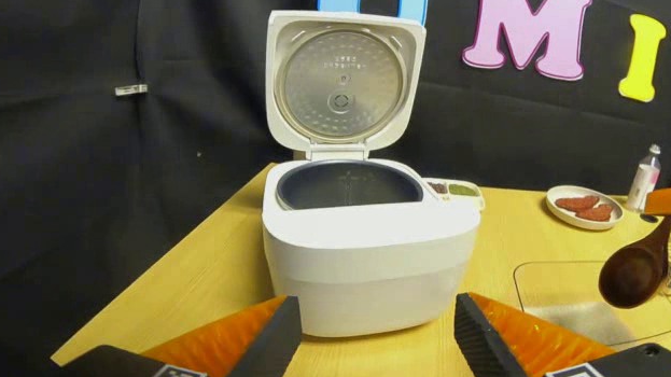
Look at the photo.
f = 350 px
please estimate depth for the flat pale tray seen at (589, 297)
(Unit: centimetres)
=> 41
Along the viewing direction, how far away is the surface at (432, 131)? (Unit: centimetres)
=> 88
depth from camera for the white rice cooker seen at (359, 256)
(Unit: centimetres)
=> 31
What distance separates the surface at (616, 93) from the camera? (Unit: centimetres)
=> 71
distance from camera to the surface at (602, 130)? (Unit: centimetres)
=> 76
